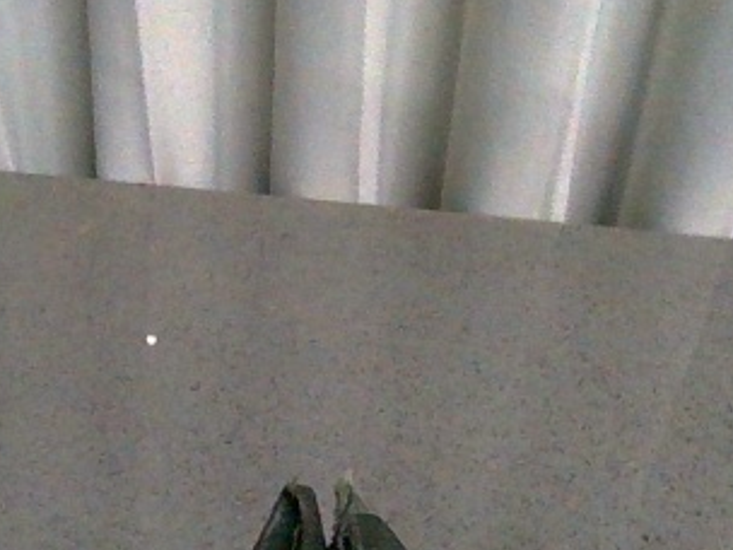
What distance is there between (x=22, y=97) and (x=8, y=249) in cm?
14.0

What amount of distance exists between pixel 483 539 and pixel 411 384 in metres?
0.121

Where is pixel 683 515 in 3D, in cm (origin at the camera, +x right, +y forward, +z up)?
(14.7, 47.1, -11.3)

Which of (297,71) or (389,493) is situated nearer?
(389,493)

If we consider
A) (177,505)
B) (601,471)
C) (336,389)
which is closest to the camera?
(177,505)

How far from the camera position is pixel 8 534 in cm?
41.1

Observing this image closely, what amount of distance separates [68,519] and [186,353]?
0.148m

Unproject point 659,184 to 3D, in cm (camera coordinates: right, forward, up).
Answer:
(21.0, 73.9, 6.5)

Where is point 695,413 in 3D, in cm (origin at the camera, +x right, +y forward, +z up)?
(17.5, 54.4, -7.5)

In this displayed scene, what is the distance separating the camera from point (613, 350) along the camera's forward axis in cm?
59.4

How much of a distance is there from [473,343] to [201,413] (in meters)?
0.176

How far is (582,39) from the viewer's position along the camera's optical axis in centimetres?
67.6

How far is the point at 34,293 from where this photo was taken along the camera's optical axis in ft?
1.960

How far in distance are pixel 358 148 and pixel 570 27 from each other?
16.6 centimetres

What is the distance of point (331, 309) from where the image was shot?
61.0cm

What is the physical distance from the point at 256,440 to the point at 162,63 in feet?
1.048

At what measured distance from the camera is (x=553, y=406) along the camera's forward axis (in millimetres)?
538

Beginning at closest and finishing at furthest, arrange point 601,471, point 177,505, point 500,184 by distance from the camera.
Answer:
1. point 177,505
2. point 601,471
3. point 500,184

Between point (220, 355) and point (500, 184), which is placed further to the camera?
point (500, 184)

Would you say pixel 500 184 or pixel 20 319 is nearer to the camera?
pixel 20 319

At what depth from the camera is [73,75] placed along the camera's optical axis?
27.88 inches

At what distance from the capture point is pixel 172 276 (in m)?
0.632

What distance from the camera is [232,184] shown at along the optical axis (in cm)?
76.5
